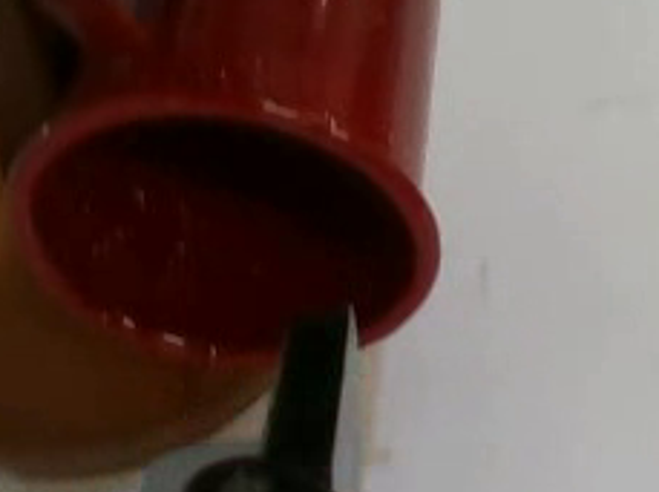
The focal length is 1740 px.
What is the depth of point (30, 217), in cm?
39.7
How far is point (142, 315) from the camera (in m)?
0.430
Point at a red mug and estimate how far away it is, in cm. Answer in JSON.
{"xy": [217, 188], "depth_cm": 45.8}
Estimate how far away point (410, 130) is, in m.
0.395
